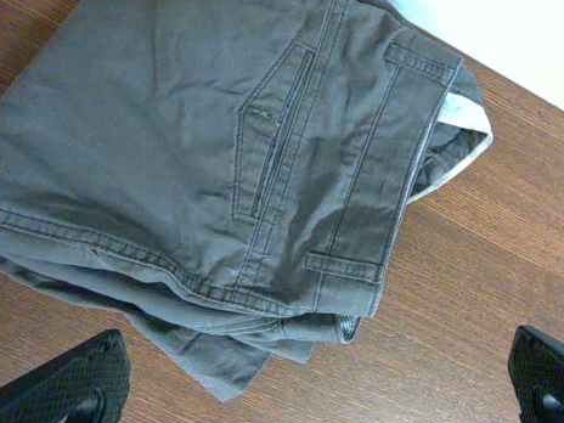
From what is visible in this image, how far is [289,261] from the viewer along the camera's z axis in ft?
0.821

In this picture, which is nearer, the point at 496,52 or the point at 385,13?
the point at 385,13

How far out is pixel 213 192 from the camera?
0.256 metres

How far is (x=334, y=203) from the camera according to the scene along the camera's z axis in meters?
0.256

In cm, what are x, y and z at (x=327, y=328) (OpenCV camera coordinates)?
(2.9, 7.4, 24.7)

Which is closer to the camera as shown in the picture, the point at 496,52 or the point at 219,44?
the point at 219,44

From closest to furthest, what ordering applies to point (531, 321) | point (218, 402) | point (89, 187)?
point (89, 187), point (218, 402), point (531, 321)

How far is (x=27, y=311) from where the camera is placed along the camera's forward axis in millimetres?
274

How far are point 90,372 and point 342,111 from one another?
22.2cm

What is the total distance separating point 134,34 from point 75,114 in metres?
0.064

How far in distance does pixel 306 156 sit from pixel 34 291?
200 millimetres

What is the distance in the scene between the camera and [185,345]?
254mm

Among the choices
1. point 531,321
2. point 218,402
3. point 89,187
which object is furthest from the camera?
point 531,321

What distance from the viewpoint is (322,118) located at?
0.266m

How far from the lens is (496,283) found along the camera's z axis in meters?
0.318

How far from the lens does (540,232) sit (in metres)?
0.330

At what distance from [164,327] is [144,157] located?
107 millimetres

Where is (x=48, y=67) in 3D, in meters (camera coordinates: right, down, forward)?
(-0.143, -0.089, 0.257)

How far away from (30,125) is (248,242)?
5.75 inches

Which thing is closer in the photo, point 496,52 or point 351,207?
point 351,207

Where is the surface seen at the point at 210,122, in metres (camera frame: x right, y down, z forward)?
(-0.045, -0.058, 0.261)

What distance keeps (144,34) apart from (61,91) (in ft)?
0.205

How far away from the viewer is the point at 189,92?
0.859ft
